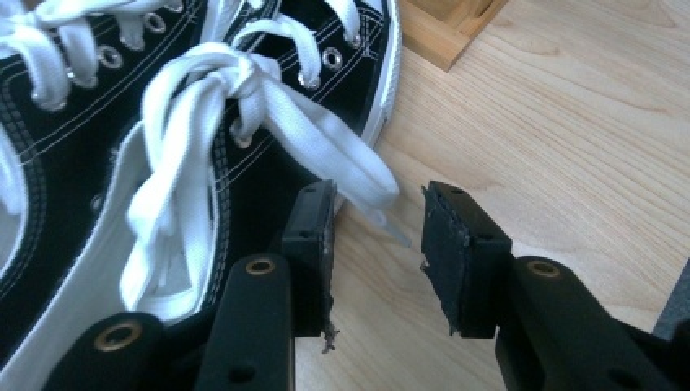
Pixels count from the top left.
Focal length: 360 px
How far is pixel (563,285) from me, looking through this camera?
64 mm.
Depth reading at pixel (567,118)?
198 mm.
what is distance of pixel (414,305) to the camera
165 mm.
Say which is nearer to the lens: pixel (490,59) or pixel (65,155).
Pixel (65,155).
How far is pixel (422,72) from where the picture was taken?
209 mm.
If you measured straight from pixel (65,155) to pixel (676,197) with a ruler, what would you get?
272 mm.
